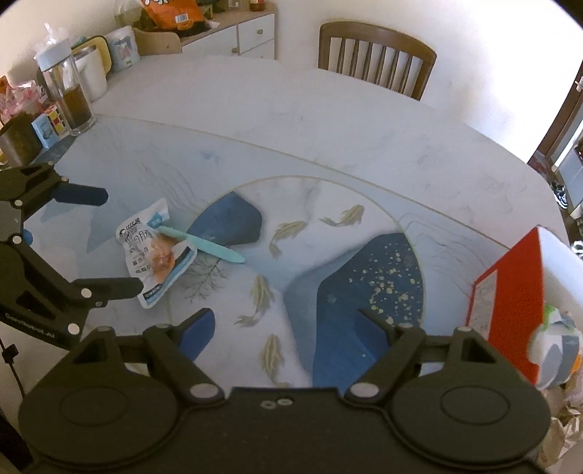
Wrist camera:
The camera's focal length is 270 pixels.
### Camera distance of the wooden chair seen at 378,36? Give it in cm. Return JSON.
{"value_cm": 74.4}

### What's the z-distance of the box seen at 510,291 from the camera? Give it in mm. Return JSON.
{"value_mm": 163}

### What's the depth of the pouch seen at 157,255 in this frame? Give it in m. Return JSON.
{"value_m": 0.232}

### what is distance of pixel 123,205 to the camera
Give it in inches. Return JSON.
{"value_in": 11.3}

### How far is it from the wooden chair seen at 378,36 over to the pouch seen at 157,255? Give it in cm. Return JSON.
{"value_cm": 106.0}

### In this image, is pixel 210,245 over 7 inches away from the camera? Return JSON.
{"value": true}

